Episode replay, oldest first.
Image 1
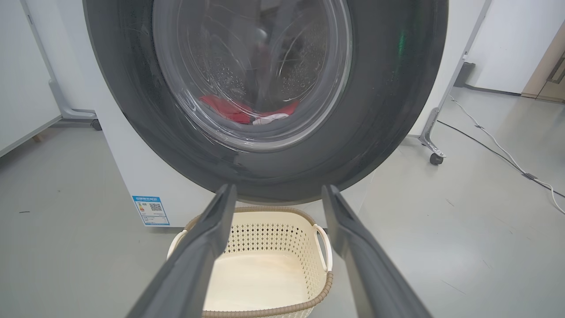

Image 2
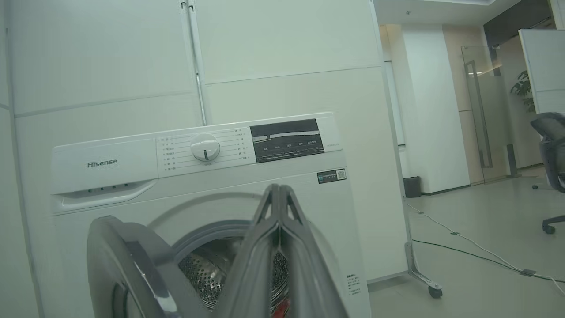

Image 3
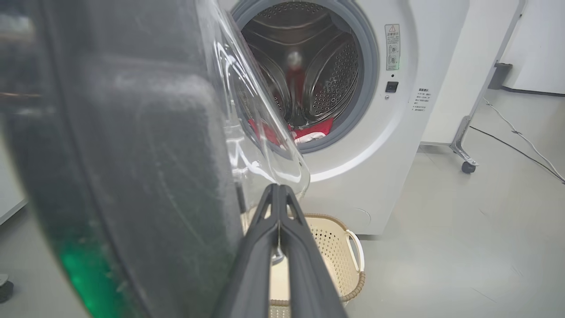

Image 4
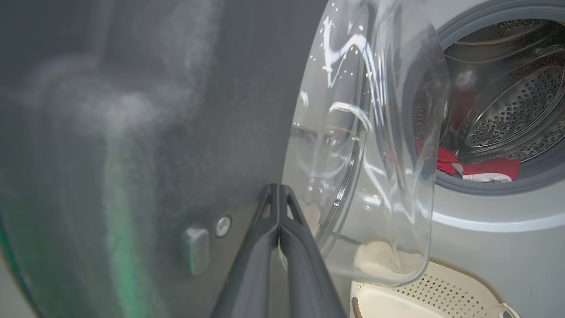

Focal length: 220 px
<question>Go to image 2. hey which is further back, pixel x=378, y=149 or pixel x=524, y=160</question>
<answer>pixel x=524, y=160</answer>
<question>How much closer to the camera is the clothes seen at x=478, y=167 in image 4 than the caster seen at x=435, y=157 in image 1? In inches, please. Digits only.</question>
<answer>24.1</answer>
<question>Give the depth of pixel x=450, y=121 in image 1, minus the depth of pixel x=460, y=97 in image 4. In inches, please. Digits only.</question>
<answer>45.9</answer>
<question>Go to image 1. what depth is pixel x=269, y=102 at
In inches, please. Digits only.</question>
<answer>17.6</answer>
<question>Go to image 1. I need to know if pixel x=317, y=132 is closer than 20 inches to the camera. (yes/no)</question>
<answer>Yes</answer>
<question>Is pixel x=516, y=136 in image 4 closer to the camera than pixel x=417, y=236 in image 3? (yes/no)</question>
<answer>Yes</answer>
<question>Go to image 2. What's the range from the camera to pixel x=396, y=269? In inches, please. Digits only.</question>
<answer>44.6</answer>
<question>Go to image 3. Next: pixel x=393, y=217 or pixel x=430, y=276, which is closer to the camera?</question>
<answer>pixel x=430, y=276</answer>
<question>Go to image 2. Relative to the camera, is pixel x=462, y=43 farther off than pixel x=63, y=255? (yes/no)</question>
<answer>Yes</answer>
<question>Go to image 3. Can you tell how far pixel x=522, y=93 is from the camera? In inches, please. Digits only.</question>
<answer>96.4</answer>
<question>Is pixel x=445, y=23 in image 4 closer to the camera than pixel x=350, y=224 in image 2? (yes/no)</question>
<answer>Yes</answer>
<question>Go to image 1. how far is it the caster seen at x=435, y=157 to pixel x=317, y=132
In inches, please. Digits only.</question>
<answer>36.9</answer>
